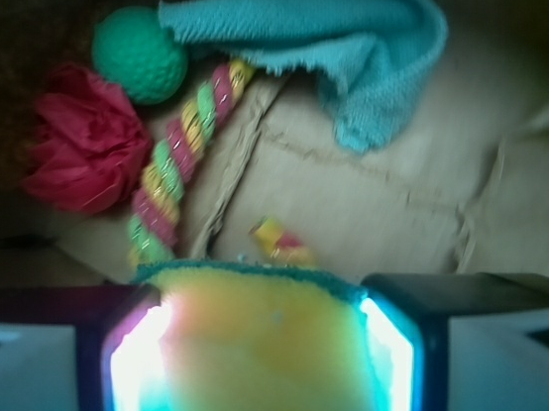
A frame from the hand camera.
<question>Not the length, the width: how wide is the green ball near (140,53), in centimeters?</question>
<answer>3.9 centimeters</answer>
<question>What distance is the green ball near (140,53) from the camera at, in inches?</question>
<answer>4.8 inches</answer>
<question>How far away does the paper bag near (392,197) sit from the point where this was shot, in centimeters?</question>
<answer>14.6 centimeters</answer>
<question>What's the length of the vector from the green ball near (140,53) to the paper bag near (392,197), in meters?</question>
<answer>0.122 meters</answer>
